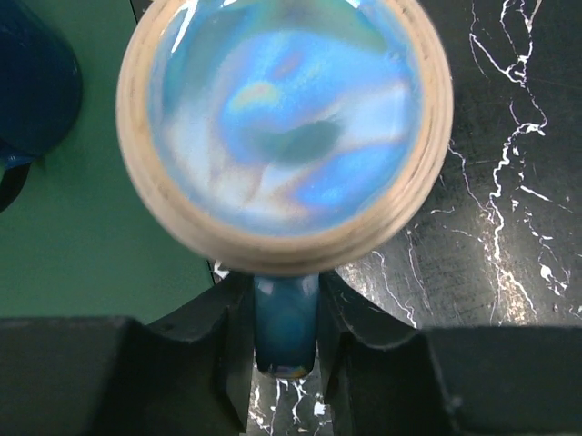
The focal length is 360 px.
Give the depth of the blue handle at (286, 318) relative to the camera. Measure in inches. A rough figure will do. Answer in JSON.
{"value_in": 4}
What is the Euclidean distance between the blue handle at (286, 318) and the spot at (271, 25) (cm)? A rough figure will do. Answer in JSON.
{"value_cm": 8}
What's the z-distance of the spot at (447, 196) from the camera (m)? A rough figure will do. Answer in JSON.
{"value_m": 0.19}
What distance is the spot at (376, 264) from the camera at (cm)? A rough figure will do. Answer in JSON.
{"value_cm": 20}
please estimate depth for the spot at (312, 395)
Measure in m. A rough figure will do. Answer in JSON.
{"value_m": 0.20}
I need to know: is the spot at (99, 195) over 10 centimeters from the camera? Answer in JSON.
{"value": true}
